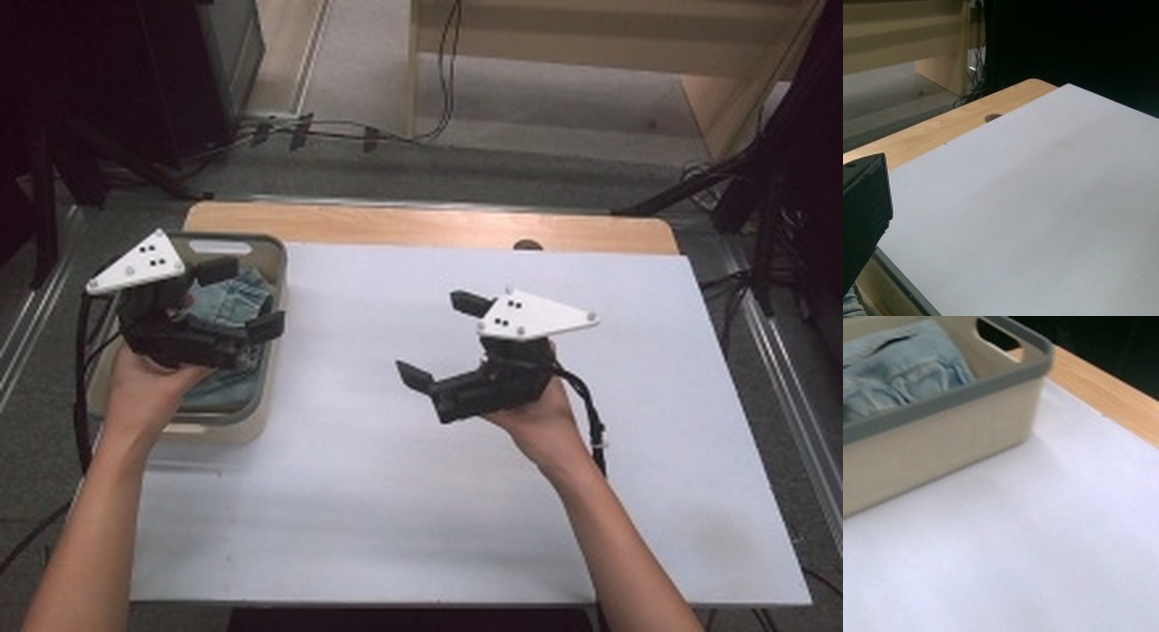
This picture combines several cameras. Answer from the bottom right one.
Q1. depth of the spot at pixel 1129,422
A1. 19.6in

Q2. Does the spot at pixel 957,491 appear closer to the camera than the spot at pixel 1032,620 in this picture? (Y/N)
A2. N

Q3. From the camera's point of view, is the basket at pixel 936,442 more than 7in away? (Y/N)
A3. Y

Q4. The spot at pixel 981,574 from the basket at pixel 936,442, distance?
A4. 4.1in

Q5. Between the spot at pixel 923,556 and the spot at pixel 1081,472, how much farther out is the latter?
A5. 3.2in

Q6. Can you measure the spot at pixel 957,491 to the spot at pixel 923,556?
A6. 2.7in

